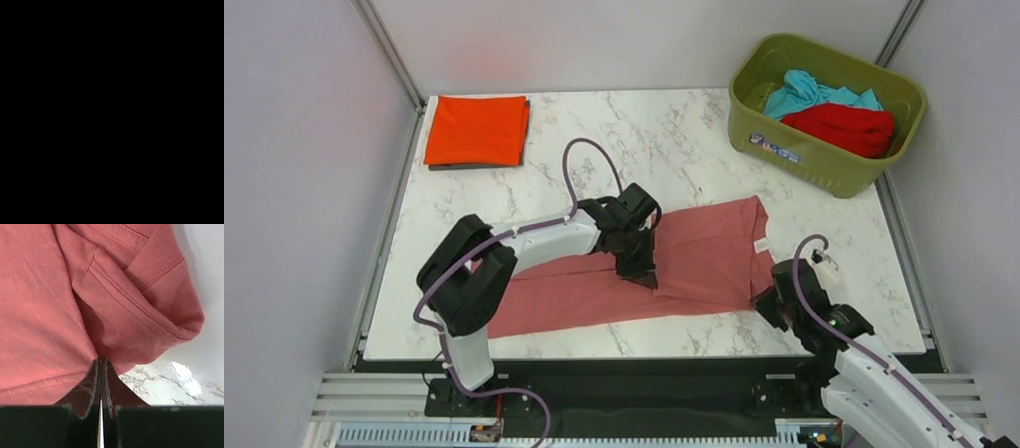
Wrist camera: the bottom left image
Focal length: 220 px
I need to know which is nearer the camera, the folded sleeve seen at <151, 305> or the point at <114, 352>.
folded sleeve seen at <151, 305>

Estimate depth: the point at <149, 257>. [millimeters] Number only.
134

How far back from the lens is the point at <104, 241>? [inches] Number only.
5.8

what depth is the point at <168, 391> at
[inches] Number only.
6.5

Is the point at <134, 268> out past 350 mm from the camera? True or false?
False.

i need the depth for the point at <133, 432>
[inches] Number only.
1.3

